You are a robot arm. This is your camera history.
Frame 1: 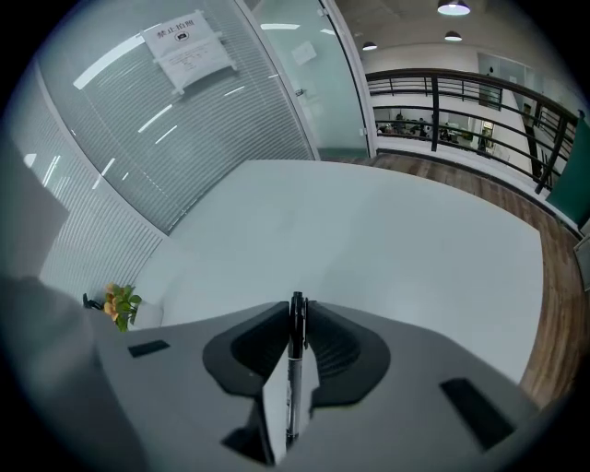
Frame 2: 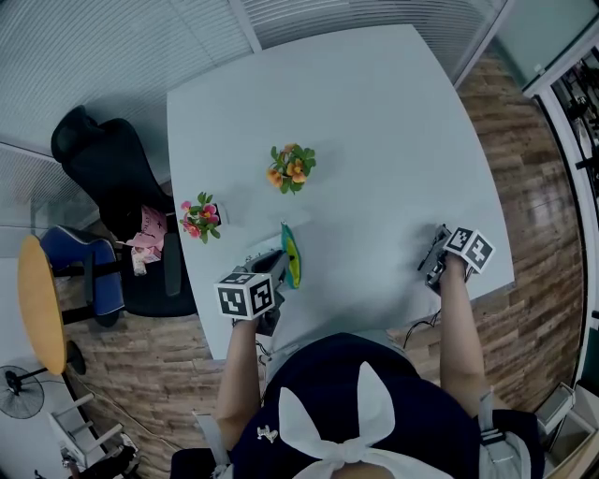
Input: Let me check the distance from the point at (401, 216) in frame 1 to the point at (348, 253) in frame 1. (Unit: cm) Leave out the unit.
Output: 8.4
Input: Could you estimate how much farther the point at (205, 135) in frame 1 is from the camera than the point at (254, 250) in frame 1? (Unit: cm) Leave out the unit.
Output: 31.0
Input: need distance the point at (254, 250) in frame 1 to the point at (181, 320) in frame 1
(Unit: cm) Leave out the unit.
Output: 20.9
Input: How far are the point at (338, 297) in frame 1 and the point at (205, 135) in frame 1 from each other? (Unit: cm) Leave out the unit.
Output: 85.1
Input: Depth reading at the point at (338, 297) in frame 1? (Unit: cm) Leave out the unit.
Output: 12.9
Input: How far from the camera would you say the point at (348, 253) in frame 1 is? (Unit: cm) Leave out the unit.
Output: 15.2
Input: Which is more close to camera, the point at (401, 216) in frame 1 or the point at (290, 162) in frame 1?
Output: point at (401, 216) in frame 1
